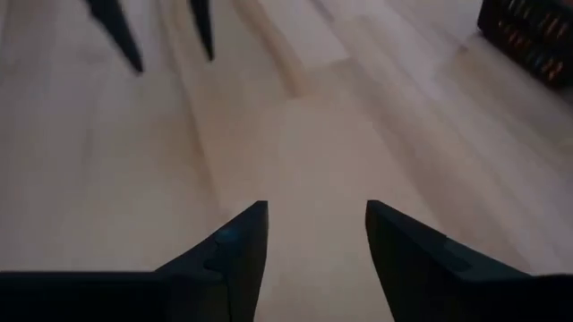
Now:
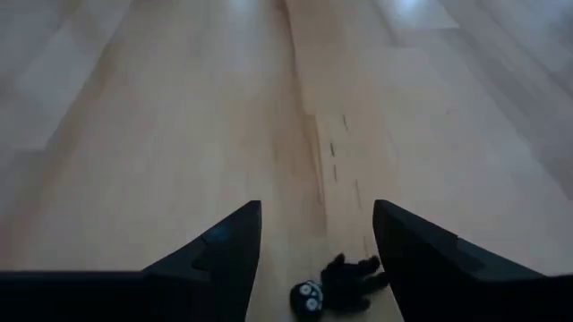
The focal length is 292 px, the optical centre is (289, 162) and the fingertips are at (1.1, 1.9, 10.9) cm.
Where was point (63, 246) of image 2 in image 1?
out of view
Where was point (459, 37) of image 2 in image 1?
[351, 69]
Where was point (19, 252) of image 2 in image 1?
out of view
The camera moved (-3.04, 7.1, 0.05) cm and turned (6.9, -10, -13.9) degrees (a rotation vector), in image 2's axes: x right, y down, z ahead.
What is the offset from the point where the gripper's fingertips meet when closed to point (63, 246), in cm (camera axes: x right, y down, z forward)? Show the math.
In image 1: out of view, so can't triangulate
Depth by eye ≈ 11.9 cm
Right of the camera ≈ -9.4 cm
Down from the camera ≈ 3.5 cm
Offset = (right, down, depth) - fingertips = (-9.4, 3.5, 11.9) - (1.1, 1.9, 10.9) = (-10.5, 1.6, 1.0) cm
Between the fingers? no
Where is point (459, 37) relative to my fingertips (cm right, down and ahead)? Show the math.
In image 1: (351, 69)
Lens distortion: small
With the camera's turn undone = (351, 69) rotated by (-6.9, 10, 13.9) degrees = (421, 126)
Shift in y = 126 - 37 = 89 px
Pixels from centre = 126 - 162 = -36 px
Depth = (focal length × move down - pixels from centre × move ahead) / shift = (292 × 7.1 - (-36) × 0.05) / 89 = (2073.2 - (-1.8)) / 89 = 2075 / 89 = 23.3 cm
Right of the camera ≈ 13.7 cm
Down from the camera ≈ -10.1 cm
Offset = (right, down, depth) - fingertips = (13.7, -10.1, 23.3) - (1.1, 1.9, 10.9) = (12.6, -12.0, 12.4) cm
Between the fingers? no
